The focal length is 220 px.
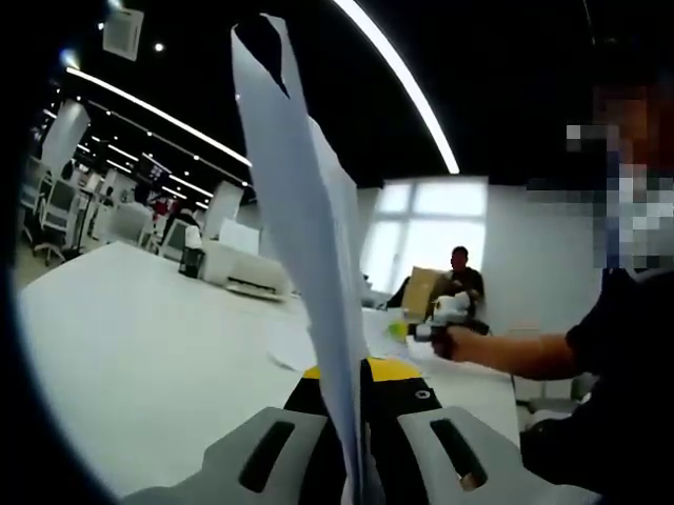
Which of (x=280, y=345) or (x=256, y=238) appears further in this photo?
(x=256, y=238)

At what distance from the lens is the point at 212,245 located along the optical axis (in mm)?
633

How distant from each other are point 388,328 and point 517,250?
2406mm

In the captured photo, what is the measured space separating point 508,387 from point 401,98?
2.774m

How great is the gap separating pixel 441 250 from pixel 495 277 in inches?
30.21

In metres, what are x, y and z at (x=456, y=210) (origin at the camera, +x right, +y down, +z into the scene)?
(1.324, -0.563, 2.684)

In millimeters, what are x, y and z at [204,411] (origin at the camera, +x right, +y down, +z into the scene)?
(-122, 128, 112)

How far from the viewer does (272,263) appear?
2.712 ft

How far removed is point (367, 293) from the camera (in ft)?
9.362

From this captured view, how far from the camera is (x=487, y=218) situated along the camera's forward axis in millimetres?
2408

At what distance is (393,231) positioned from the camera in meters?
3.138

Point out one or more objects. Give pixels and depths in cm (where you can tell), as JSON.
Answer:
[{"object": "white table", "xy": [137, 358]}, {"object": "white printer", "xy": [248, 270], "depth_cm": 77.1}]

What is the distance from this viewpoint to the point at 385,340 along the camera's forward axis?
0.473m

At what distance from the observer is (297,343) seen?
1.324ft

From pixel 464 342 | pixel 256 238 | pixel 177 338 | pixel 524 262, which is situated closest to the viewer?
pixel 177 338

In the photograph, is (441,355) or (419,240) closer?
(441,355)

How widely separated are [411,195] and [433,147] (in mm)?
804

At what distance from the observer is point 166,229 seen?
1.659 meters
